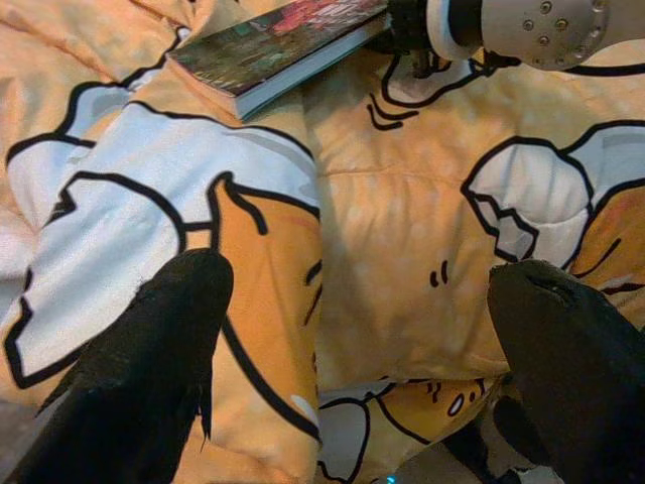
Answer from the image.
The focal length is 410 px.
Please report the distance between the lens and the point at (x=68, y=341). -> approx. 21.1 cm
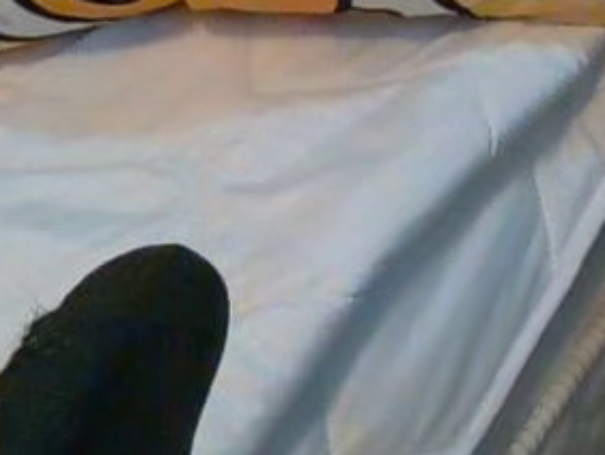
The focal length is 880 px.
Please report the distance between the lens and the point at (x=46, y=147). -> approx. 35.4 cm
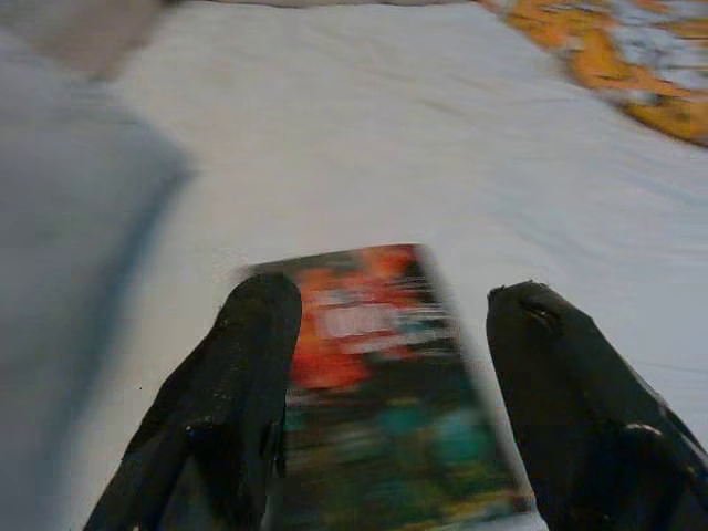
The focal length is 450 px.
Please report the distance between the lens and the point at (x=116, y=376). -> approx. 24.5 cm
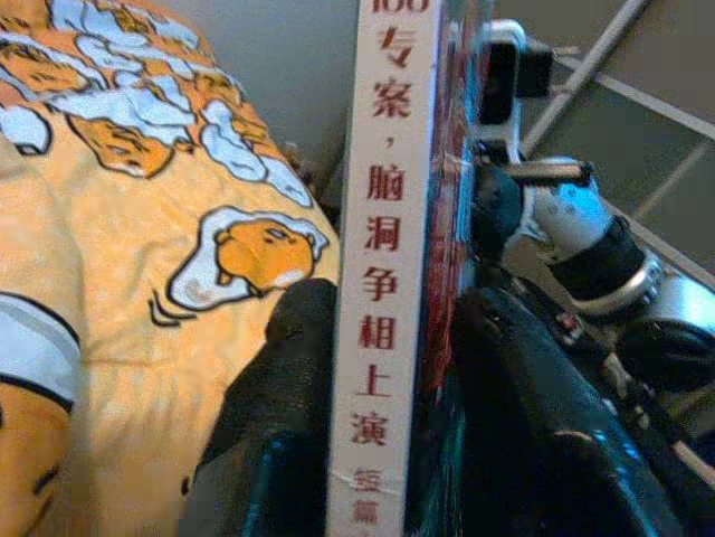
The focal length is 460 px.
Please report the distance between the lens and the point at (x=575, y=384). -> approx. 6.5 cm
